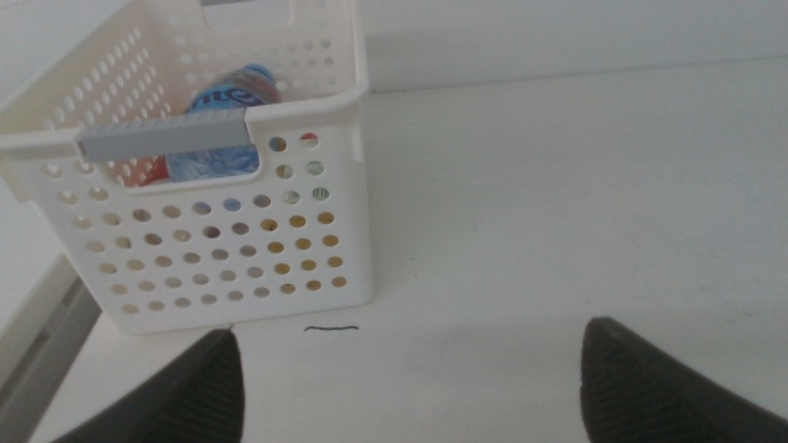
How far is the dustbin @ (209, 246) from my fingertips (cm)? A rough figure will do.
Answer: 21 centimeters
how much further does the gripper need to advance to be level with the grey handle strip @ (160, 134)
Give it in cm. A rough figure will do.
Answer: 14 centimeters
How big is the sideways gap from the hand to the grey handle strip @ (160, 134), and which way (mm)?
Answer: left 105 millimeters
